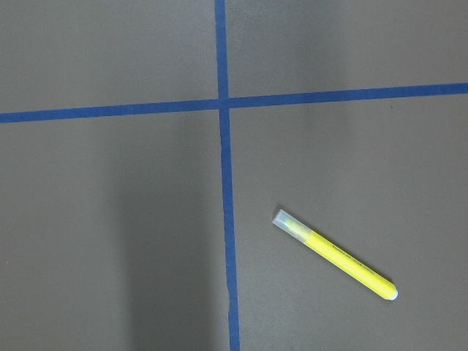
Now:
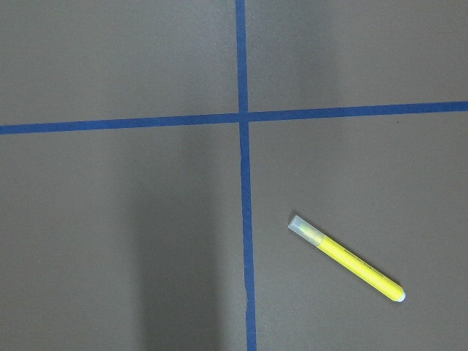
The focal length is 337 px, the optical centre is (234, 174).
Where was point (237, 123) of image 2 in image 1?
[216, 110]
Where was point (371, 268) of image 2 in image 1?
[362, 265]
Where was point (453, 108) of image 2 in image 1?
[452, 91]
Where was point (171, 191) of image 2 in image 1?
[147, 184]
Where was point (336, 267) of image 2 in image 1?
[324, 264]
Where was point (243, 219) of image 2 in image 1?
[225, 213]
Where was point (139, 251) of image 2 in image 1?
[114, 249]
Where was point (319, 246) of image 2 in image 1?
[305, 242]
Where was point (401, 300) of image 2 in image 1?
[393, 298]
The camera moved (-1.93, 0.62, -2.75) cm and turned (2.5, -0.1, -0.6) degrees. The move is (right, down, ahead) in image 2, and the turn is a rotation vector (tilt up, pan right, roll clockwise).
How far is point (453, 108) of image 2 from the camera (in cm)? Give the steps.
Same point in image 1: (452, 91)
Lens distortion: small
Without the rotation = (452, 91) rotated by (-2.5, 0.1, 0.6) degrees = (452, 109)
Disparity in x = 452 - 453 = -1 px, too small to triangulate
Estimated depth ≈ 34.7 cm
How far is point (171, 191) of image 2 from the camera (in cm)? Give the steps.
Same point in image 1: (147, 184)
Lens distortion: small
Without the rotation = (147, 184) rotated by (-2.5, 0.1, 0.6) degrees = (147, 198)
Disparity in x = 147 - 171 = -24 px
Pixels from centre = 147 - 234 = -87 px
Depth = (focal length × move right - pixels from centre × move ahead) / disparity = (337 × (-1.93) - (-87) × (-2.75)) / (-24) = (-650.41 - 239.25) / (-24) = -889.66 / (-24) = 37.1 cm
